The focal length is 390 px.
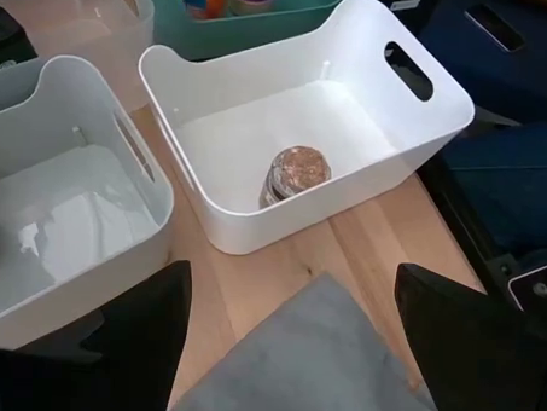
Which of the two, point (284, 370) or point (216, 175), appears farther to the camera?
point (216, 175)

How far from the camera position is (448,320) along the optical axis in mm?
83

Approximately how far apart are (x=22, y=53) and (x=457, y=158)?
0.55 meters

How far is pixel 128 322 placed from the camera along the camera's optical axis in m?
0.07

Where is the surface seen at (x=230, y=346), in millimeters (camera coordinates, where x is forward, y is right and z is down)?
(250, -29, 91)

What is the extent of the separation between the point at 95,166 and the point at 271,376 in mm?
195

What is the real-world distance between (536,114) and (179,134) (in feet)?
2.87

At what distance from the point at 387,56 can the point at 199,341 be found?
25.9 cm

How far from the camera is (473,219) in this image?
12.70 inches

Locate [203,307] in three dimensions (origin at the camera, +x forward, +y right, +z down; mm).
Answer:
(257, -47, 68)

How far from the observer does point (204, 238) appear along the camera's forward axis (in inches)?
10.99

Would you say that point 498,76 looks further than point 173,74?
Yes

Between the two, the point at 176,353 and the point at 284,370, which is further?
the point at 284,370

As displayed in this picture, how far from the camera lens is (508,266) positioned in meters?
0.30

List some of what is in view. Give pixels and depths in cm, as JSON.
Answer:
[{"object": "white tray", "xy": [390, 126], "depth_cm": 34.1}, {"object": "grey cloth", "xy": [312, 372], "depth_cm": 23.3}]

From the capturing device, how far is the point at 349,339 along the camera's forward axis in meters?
0.24

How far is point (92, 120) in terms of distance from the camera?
0.881 feet

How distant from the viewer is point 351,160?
336 millimetres
